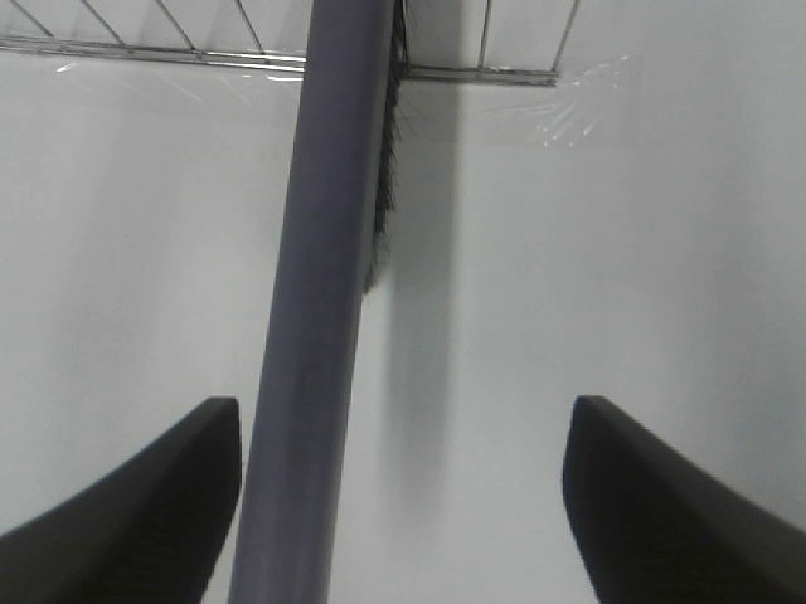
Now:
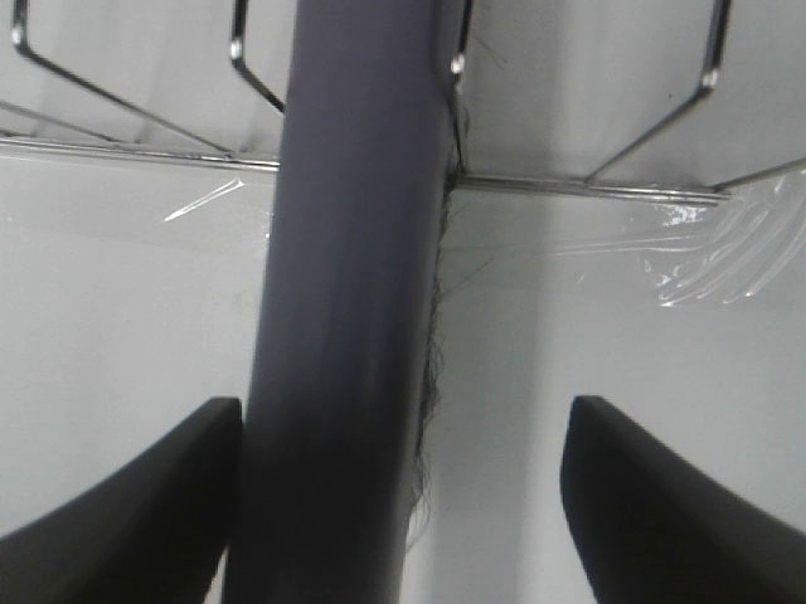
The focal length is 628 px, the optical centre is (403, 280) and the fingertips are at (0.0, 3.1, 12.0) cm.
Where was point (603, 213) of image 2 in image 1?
[491, 92]
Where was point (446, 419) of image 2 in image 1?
[400, 227]
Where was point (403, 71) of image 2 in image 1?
out of view
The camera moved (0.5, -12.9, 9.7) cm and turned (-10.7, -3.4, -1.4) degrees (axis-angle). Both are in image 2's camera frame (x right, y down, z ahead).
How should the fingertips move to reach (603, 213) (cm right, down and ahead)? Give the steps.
Match in image 1: (491, 92)
Lens distortion: small
Without the rotation = (491, 92) rotated by (10.7, 3.4, 1.4) degrees = (545, -45)
Disparity in y = -45 - 213 = -258 px
Pixels from centre = -45 - 280 = -325 px
Depth = (focal length * move down - pixels from centre * move ahead) / disparity = (628 * (-12.9) - (-325) * 9.7) / (-258) = (-8101.2 - (-3152.5)) / (-258) = -4948.7 / (-258) = 19.2 cm
Right of the camera = (x - centre x) * depth / focal length = (603 - 403) * 19.2 / 628 = 6.1 cm
Down from the camera = (y - centre y) * depth / focal length = (213 - 280) * 19.2 / 628 = -2.0 cm
Offset = (right, down, depth) - fingertips = (6.1, -2.0, 19.2) - (0.0, 3.1, 12.0) = (6.1, -5.1, 7.2) cm
Between the fingers? no
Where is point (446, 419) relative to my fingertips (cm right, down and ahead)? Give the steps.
Match in image 1: (400, 227)
Lens distortion: small
Without the rotation = (400, 227) rotated by (10.7, 3.4, 1.4) degrees = (441, 106)
Disparity in y = 106 - 419 = -313 px
Pixels from centre = 106 - 280 = -174 px
Depth = (focal length * move down - pixels from centre * move ahead) / disparity = (628 * (-12.9) - (-174) * 9.7) / (-313) = (-8101.2 - (-1687.8)) / (-313) = -6413.4 / (-313) = 20.5 cm
Right of the camera = (x - centre x) * depth / focal length = (446 - 403) * 20.5 / 628 = 1.4 cm
Down from the camera = (y - centre y) * depth / focal length = (419 - 280) * 20.5 / 628 = 4.5 cm
Offset = (right, down, depth) - fingertips = (1.4, 4.5, 20.5) - (0.0, 3.1, 12.0) = (1.4, 1.4, 8.5) cm
Between the fingers? no
